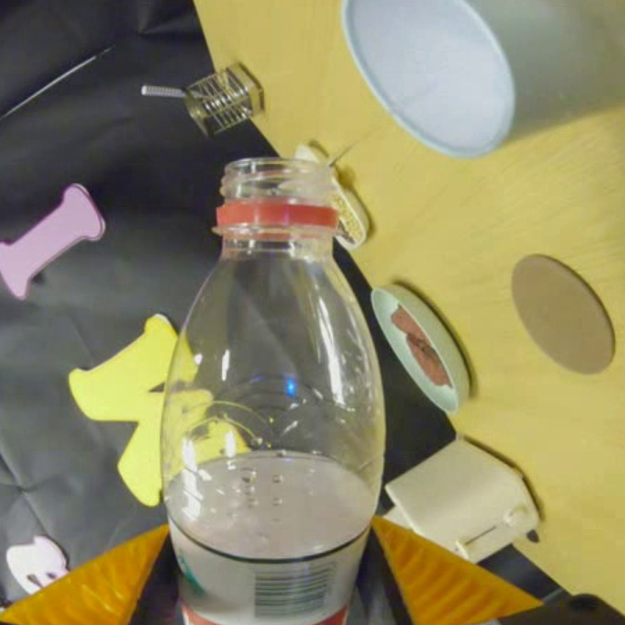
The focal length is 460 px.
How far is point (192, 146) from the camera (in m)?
0.855
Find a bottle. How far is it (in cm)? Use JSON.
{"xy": [277, 393], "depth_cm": 10.0}
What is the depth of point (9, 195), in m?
0.892
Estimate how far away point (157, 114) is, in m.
0.864
